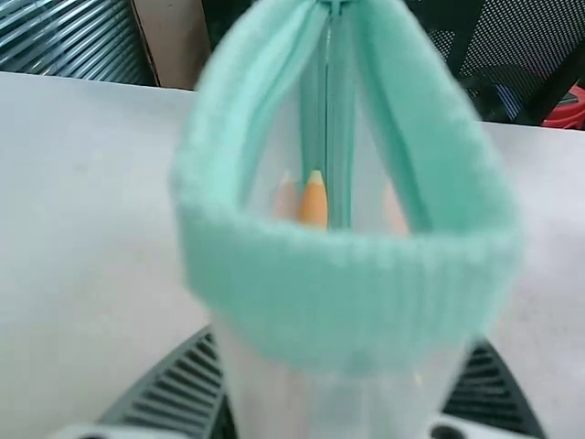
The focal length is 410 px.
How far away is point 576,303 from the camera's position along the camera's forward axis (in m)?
0.274

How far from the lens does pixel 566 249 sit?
0.302 m

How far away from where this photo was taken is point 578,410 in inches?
8.99

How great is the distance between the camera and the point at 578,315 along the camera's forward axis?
0.268 meters

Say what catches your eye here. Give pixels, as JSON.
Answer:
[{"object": "orange pencil", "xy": [313, 199]}, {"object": "pouch", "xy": [347, 283]}]

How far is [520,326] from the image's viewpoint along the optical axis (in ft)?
0.851

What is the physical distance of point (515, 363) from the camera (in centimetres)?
24.4

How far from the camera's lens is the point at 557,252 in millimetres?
299
